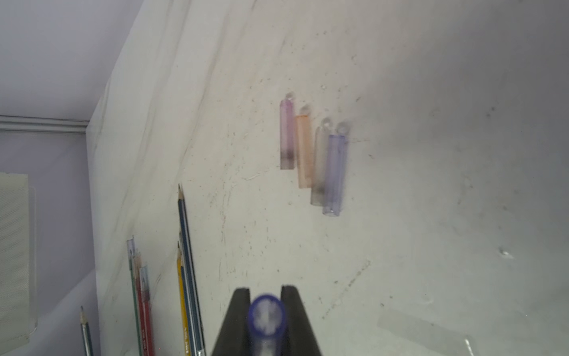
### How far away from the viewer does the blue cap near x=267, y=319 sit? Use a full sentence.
The blue cap near x=267, y=319 is at a depth of 8.0 cm.

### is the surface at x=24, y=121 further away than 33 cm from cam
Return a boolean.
True

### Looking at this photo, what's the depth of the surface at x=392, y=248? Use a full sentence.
The camera sees the surface at x=392, y=248 at a depth of 15.6 cm.

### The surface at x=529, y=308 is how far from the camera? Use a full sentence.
The depth of the surface at x=529, y=308 is 12.2 cm.

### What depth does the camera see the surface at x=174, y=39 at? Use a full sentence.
The camera sees the surface at x=174, y=39 at a depth of 32.2 cm.

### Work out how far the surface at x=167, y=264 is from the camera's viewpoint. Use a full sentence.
Relative to the camera, the surface at x=167, y=264 sits at a depth of 36.5 cm.

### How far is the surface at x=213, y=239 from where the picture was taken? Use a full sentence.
In camera coordinates, the surface at x=213, y=239 has a depth of 28.1 cm.

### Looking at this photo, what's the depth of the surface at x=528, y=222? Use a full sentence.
Measured from the camera, the surface at x=528, y=222 is 11.8 cm away.

